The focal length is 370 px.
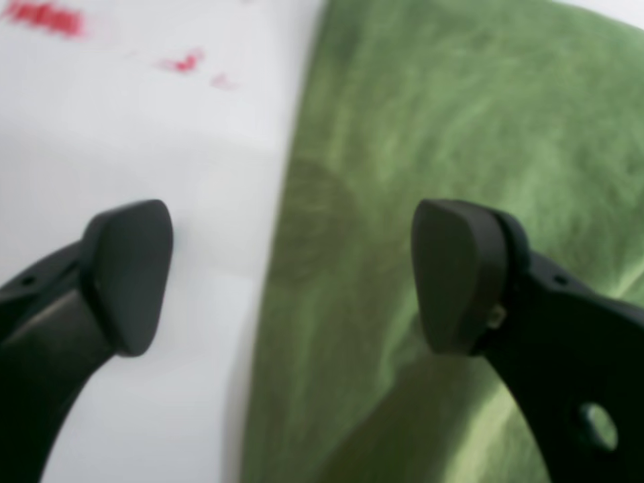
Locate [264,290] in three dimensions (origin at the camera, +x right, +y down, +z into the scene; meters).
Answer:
(-0.021, 0.018, 0.130)

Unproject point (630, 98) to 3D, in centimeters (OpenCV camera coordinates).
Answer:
(13.3, -6.2, 16.4)

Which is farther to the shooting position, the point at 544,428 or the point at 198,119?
the point at 198,119

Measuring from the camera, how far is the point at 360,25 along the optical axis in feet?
0.454

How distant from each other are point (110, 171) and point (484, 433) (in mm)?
165

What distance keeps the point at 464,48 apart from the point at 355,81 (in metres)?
0.047

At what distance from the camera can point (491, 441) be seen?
0.476 ft

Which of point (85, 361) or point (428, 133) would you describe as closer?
point (85, 361)

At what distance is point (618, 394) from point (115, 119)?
0.144 m

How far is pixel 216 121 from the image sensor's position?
0.414ft

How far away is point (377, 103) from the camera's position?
13.9 cm

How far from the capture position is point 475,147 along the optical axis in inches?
5.82

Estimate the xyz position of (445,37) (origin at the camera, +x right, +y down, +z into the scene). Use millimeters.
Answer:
(48, -79, 145)

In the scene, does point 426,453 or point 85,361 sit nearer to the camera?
point 85,361

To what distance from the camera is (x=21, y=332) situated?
56mm

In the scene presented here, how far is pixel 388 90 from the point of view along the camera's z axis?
14.0cm

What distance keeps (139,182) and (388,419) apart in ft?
0.401

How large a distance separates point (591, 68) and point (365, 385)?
161 millimetres

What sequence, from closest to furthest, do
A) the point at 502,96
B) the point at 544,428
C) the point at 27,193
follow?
1. the point at 544,428
2. the point at 27,193
3. the point at 502,96

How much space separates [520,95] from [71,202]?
173mm

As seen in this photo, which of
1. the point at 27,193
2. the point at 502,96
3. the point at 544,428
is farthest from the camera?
the point at 502,96

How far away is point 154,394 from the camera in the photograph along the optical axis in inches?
4.77

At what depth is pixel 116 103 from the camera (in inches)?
4.66
